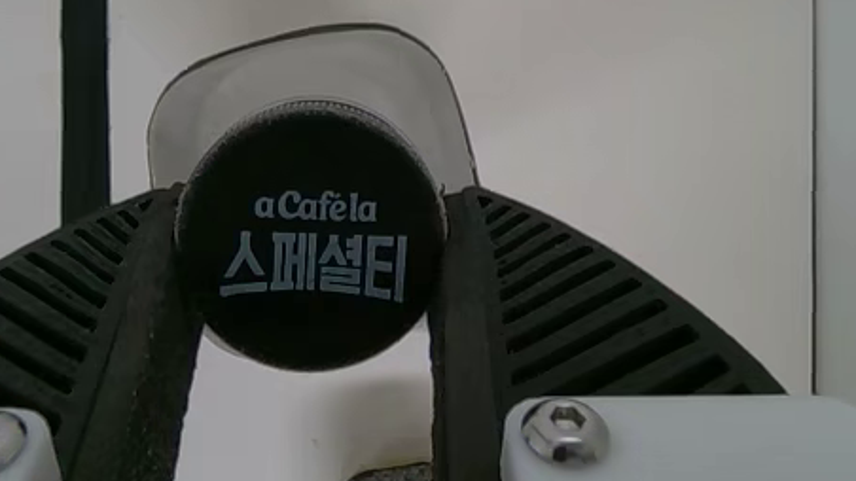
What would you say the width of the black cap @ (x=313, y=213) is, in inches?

1.5 in

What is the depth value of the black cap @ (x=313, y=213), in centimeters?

10.5 cm

